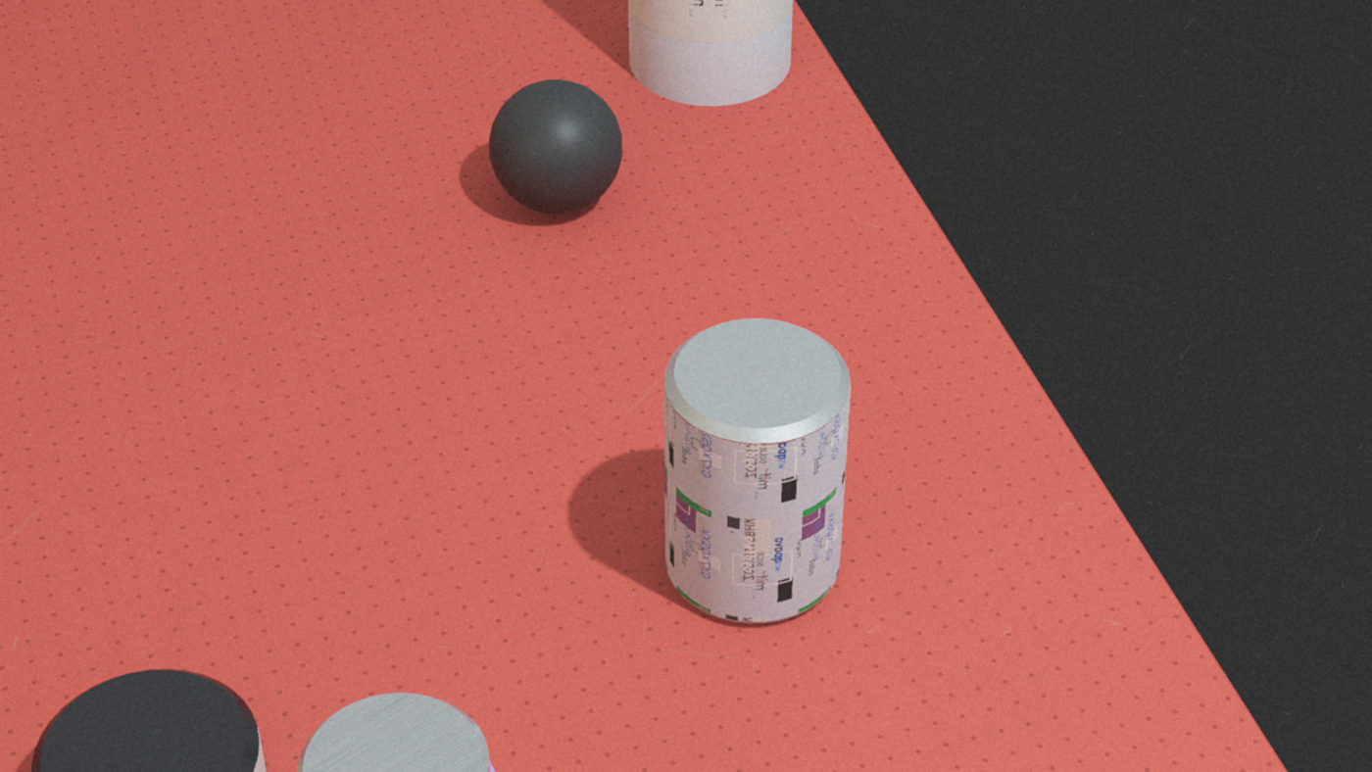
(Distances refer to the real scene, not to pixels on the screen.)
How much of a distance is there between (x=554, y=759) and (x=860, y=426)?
234mm

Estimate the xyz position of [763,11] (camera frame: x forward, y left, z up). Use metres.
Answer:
(1.244, -0.041, 0.195)

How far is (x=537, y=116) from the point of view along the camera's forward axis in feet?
3.797

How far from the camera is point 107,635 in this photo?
0.989m

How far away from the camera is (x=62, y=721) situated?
90.8cm

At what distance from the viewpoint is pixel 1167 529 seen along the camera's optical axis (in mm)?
2366

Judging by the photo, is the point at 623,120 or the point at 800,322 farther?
the point at 623,120

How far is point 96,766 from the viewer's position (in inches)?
35.12

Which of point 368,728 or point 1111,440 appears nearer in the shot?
point 368,728

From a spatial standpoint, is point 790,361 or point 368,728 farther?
point 790,361

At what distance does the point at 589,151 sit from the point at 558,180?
0.068 ft

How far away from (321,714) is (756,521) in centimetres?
19.0

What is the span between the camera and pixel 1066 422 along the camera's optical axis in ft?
8.146

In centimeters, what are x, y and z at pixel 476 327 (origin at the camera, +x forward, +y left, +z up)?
(113.6, 9.9, 2.8)

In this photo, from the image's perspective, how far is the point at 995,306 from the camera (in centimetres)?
262.4

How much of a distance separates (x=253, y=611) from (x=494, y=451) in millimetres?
136

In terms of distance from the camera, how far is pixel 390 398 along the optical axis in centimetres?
109.8
